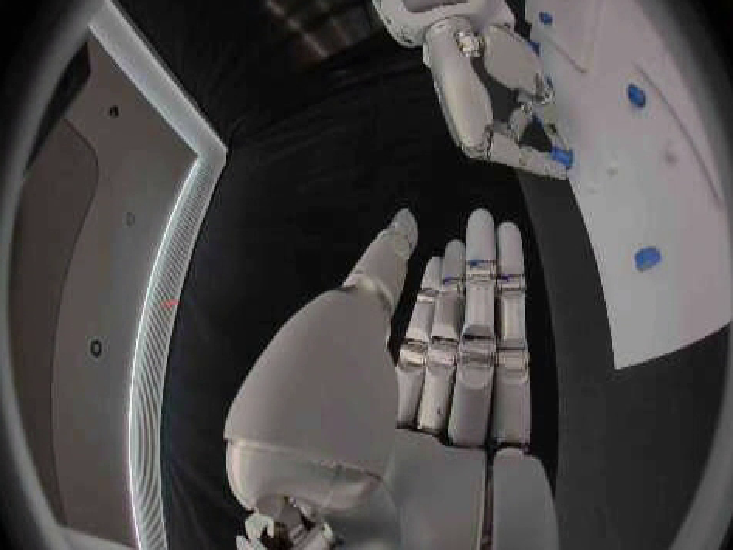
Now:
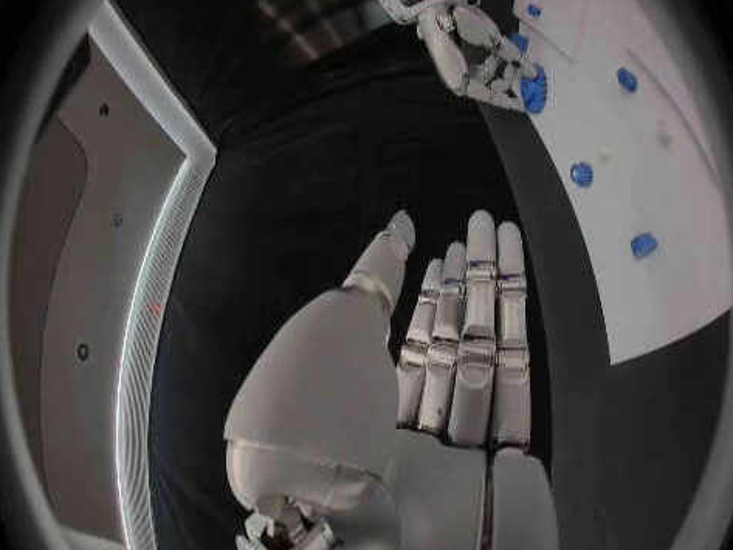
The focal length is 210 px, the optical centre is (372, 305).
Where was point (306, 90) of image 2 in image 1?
[315, 89]
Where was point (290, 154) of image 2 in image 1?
[301, 153]
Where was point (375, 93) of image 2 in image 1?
[385, 92]
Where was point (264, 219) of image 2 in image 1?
[275, 218]
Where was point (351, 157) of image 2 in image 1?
[361, 156]
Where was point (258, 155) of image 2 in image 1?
[268, 155]
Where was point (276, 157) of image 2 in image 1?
[287, 156]
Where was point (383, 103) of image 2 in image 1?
[393, 102]
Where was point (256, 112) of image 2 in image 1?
[266, 111]
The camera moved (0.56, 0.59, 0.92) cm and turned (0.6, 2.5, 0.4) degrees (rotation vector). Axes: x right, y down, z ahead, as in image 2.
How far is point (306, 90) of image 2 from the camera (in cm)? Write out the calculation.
Match in image 1: (315, 89)
Lens distortion: too large to triangulate
Estimated depth ~ 118.1 cm
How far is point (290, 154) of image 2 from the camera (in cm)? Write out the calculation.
Match in image 1: (301, 153)
Lens distortion: too large to triangulate
Estimated depth ~ 99.3 cm
